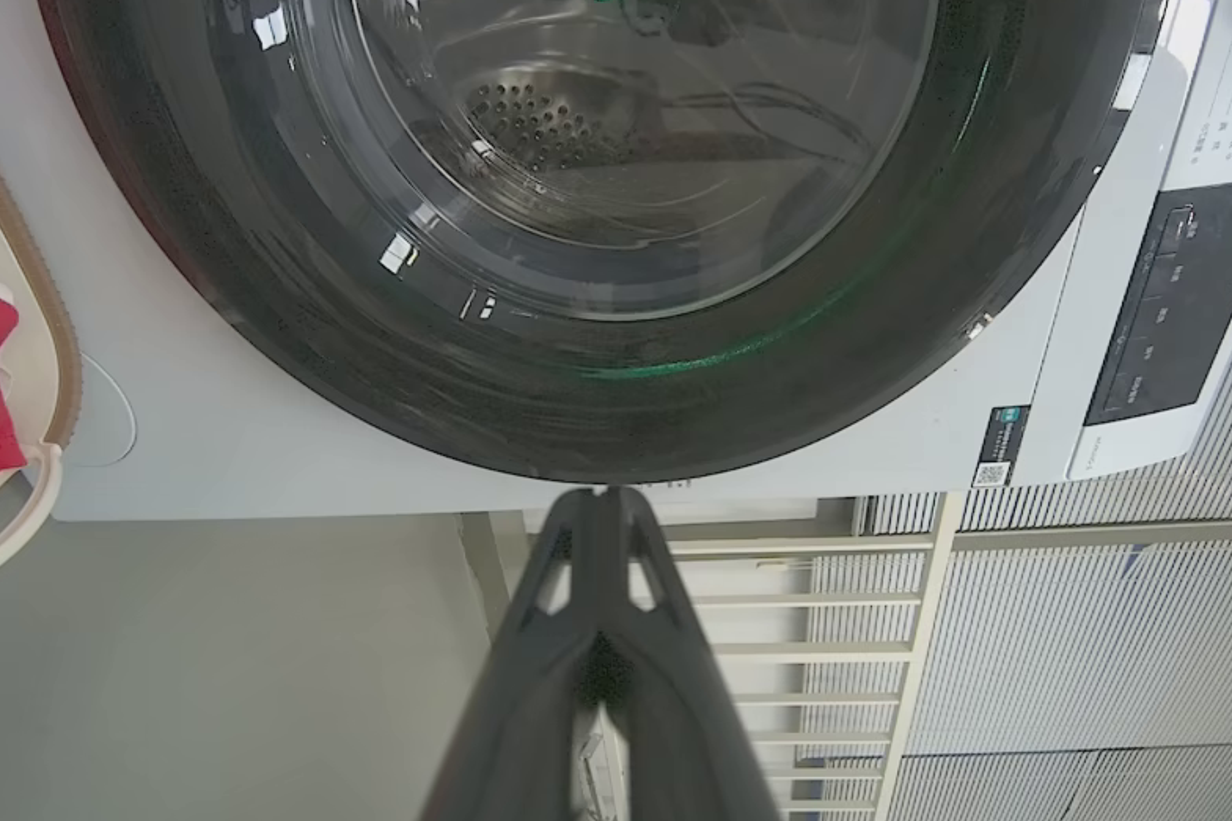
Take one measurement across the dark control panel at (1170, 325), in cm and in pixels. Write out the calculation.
Real size ≈ 14.6 cm
Endpoints: (1136, 417), (1223, 184)
Size in pixels = √((1223 - 1136)² + (417 - 184)²) = 249 px
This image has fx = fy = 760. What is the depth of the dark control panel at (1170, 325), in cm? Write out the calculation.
Depth = focal length × real size / size in pixels = 760 × 14.6 / 249 = 44.6 cm
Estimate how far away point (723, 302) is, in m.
0.40
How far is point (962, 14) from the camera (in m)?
0.32
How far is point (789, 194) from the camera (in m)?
0.38
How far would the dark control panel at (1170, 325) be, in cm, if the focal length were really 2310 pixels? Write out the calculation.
Depth = focal length × real size / size in pixels = 2310 × 14.6 / 249 = 135.4 cm
